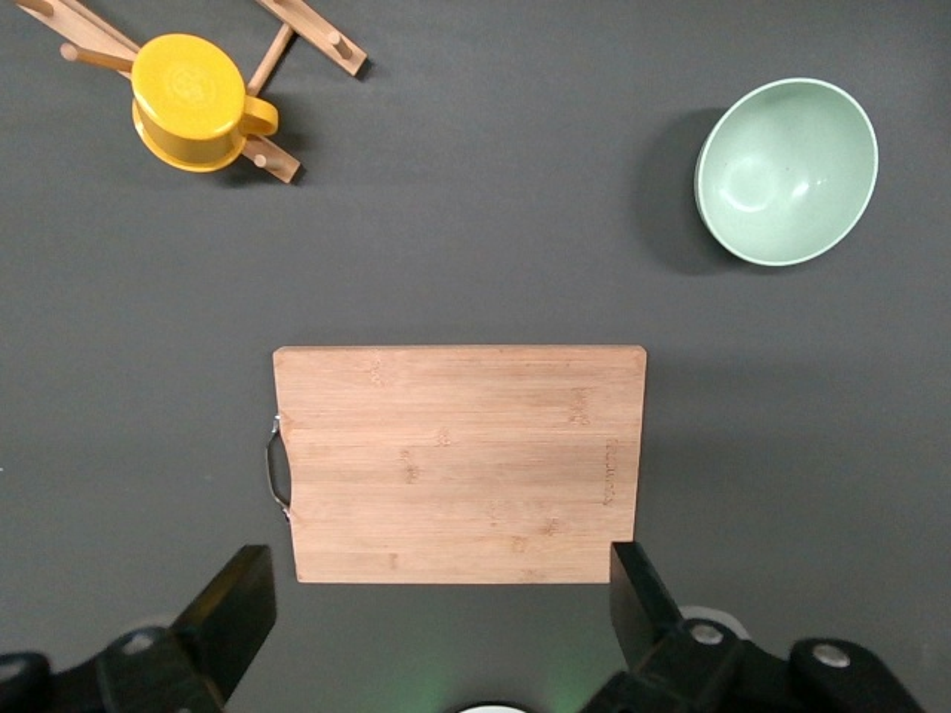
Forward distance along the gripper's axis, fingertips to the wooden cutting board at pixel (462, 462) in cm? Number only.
36.7
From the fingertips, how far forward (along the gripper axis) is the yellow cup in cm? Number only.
22.3
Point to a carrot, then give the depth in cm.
carrot not visible
